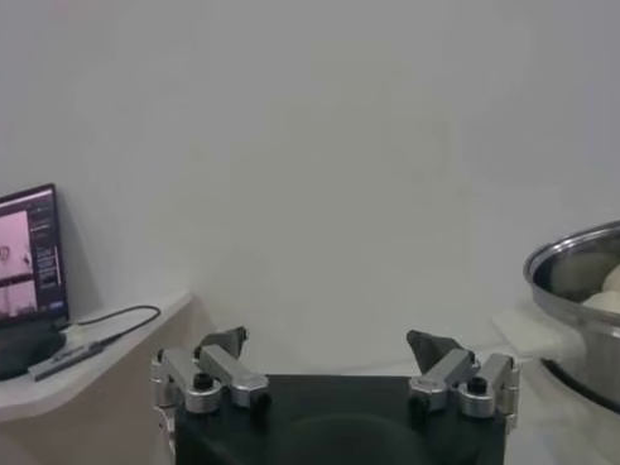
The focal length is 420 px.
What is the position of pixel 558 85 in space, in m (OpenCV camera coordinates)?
(0.377, -0.223, 0.624)

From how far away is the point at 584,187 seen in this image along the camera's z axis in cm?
63.8

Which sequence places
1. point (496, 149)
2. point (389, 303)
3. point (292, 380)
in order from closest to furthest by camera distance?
1. point (292, 380)
2. point (496, 149)
3. point (389, 303)

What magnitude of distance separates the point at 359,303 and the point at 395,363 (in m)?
0.12

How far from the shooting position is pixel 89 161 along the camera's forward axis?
2.501 feet

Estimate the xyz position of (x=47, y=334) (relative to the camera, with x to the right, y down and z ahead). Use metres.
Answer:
(-0.367, 0.142, 0.576)

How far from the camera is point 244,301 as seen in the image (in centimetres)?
75.2

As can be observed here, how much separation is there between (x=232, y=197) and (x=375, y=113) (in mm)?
281

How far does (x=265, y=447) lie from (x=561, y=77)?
0.70 m

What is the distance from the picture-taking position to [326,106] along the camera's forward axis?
686mm

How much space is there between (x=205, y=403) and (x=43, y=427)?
37.49 inches

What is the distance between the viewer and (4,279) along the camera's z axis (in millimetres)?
754

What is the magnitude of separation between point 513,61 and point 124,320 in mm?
715

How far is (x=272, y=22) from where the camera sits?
2.235ft

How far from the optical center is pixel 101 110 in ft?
2.45

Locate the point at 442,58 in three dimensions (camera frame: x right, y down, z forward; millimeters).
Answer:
(207, -271, 647)

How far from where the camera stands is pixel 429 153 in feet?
2.20

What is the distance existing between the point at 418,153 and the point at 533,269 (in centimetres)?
32.0

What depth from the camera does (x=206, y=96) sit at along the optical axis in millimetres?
714

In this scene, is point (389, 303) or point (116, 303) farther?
point (116, 303)

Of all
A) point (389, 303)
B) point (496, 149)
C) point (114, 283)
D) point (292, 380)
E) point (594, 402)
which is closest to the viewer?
point (292, 380)

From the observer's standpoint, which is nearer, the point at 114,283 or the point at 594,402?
the point at 594,402

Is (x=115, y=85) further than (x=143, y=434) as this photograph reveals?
No
